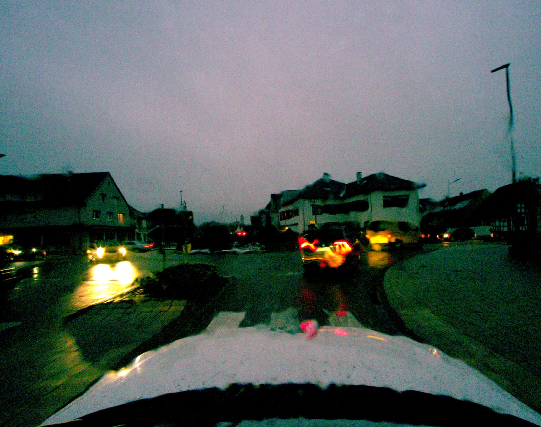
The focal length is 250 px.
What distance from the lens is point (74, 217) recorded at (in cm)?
3773

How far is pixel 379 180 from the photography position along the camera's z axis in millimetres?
37444

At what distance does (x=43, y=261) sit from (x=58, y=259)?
3.97 feet

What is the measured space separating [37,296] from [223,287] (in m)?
4.87

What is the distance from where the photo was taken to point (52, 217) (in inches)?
1489

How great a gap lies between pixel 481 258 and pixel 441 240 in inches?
888

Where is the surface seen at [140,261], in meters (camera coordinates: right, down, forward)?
(-7.61, 2.81, 15.51)

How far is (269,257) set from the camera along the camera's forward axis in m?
14.2

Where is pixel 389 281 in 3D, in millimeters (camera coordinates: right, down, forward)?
(3199, 1774, 6475)

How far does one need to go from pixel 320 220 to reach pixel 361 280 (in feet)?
117

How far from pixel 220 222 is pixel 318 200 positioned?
25.7 m

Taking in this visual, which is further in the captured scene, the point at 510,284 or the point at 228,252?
the point at 228,252

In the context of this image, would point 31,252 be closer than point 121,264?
No

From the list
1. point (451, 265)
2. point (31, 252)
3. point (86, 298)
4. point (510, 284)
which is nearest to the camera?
point (510, 284)

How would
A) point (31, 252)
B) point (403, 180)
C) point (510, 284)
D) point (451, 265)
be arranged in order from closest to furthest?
point (510, 284)
point (451, 265)
point (31, 252)
point (403, 180)

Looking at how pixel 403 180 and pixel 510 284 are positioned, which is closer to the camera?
pixel 510 284

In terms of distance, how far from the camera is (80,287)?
8126 mm

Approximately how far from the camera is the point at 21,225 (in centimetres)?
3771

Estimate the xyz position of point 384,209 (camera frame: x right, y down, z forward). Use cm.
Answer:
(1657, -57, 3565)

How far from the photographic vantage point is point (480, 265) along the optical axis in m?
7.71

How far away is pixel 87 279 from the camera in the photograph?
9550mm

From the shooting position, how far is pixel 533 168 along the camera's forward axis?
9425 millimetres

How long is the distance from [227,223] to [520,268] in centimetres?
1734
